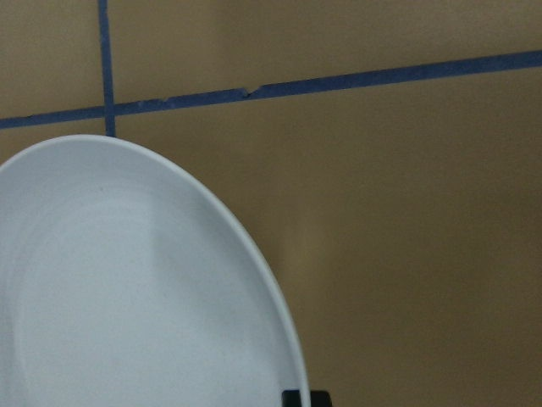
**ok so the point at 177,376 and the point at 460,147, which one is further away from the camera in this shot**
Probably the point at 460,147.

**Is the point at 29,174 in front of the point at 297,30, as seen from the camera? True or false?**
True.

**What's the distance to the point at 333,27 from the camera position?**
0.276m, roughly.

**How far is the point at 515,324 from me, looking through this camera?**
0.250m from the camera.

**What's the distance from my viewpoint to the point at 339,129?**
Maybe 0.278m.

